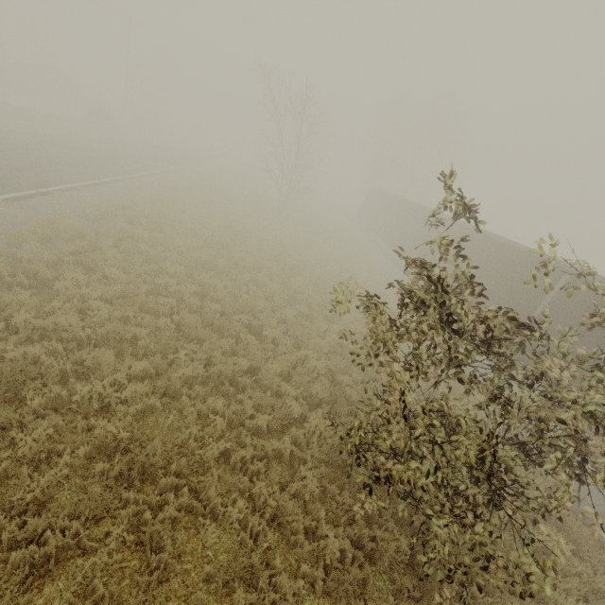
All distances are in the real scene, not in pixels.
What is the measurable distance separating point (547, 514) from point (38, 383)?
39.3 ft

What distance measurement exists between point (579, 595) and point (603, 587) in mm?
457

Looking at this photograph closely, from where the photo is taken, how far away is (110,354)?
6.32 meters

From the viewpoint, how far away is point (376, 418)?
4.32 meters

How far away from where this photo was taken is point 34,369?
561cm

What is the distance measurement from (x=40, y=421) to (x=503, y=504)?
749 centimetres

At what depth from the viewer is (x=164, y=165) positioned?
87.4 feet

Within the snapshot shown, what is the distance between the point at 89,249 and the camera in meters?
9.96

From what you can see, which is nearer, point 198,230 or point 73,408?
point 73,408

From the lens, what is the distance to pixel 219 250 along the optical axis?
14.6 meters

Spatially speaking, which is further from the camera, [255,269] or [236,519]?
[255,269]

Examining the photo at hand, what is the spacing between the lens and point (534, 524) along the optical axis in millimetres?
4824

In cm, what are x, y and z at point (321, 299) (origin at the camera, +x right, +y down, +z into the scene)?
(93, -16, 1455)

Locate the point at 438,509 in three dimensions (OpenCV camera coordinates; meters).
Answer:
(1.95, 2.99, 4.36)

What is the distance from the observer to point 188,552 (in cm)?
439

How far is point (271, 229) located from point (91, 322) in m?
15.7

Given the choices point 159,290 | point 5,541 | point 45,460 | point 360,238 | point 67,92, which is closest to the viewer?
point 5,541

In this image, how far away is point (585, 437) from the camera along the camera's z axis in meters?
4.57

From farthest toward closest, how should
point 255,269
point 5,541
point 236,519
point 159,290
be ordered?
point 255,269 → point 159,290 → point 236,519 → point 5,541

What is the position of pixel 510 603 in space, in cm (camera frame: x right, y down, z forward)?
(356, 515, 517)

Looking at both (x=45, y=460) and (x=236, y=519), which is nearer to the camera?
(x=45, y=460)

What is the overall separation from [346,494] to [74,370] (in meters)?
5.88

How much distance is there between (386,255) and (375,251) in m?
1.03
